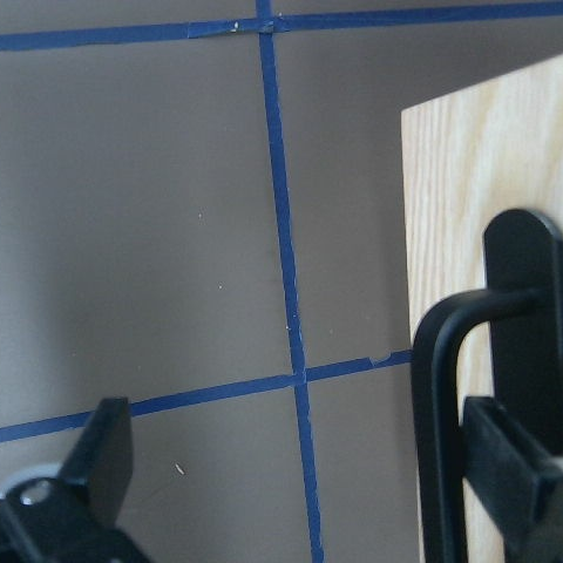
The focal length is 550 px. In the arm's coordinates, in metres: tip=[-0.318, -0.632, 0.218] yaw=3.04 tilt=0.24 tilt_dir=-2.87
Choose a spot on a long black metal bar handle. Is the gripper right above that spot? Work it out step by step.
Long black metal bar handle: pixel (435, 400)
Spot straight below the gripper: (208, 301)
Error right in the image ≈ 0.031 m
Error up in the image ≈ 0.009 m (measured parallel to the ground, though from here the point appears below the landing spot)
Image right, in the arm's axes = (cos(yaw), sin(yaw)) = (cos(3.04), sin(3.04)) = (-0.995, 0.101)
Image up, in the arm's axes = (-sin(yaw), cos(yaw)) = (-0.101, -0.995)
Move = error right × image right + error up × image up = 0.031 × (-0.995, 0.101) + 0.009 × (-0.101, -0.995) = (-0.032, -0.006) m
Target = tip + move = (-0.318, -0.632) + (-0.032, -0.006) = (-0.350, -0.638) m
Distance to move = √((-0.032)² + (-0.006)²) = 0.033 m
Lined up (within 0.02 m)? 0.033 ≥ 0.02, so no
